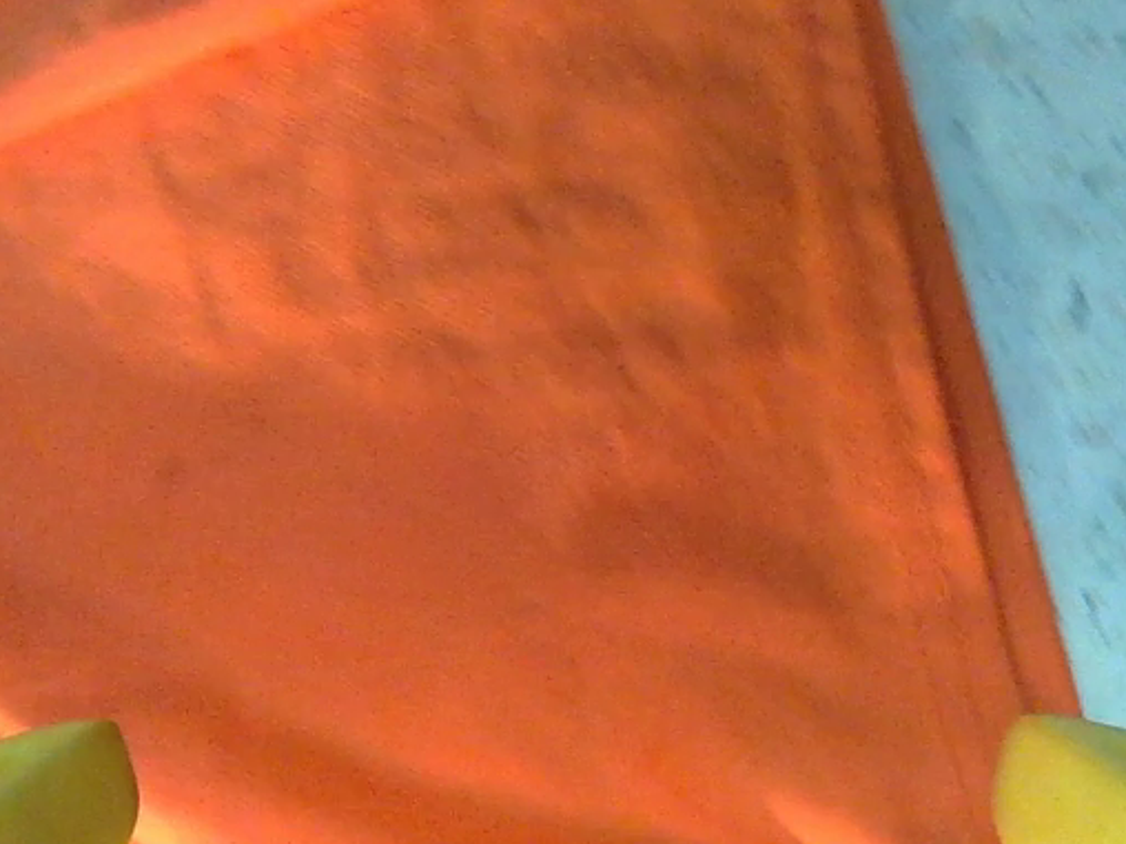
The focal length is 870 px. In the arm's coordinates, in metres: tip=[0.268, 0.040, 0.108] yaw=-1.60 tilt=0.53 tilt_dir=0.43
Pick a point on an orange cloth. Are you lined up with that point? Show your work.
Orange cloth: pixel (439, 410)
Going straight down, the gripper lands at: (671, 607)
Error right in the image ≈ -0.052 m
Error up in the image ≈ 0.043 m
Image right, in the arm's axes = (cos(yaw), sin(yaw)) = (cos(-1.60), sin(-1.60)) = (-0.029, -1.000)
Image up, in the arm's axes = (-sin(yaw), cos(yaw)) = (1.000, -0.029)
Move = error right × image right + error up × image up = -0.052 × (-0.029, -1.000) + 0.043 × (1.000, -0.029) = (0.045, 0.051) m
Goal = tip + move = (0.268, 0.040) + (0.045, 0.051) = (0.313, 0.091) m
Length of the move = √(0.045² + 0.051²) = 0.068 m
Lined up (within 0.02 m)? 0.068 ≥ 0.02, so no
